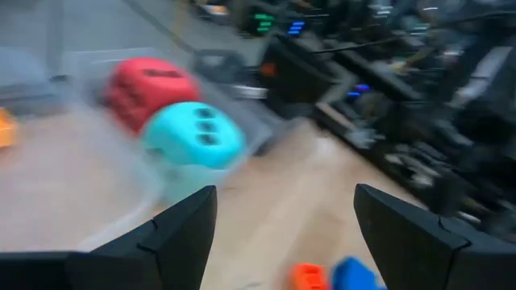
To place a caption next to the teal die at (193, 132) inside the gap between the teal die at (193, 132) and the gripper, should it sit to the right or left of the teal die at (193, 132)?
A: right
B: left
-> A
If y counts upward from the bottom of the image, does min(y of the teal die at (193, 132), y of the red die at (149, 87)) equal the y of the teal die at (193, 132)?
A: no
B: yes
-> B
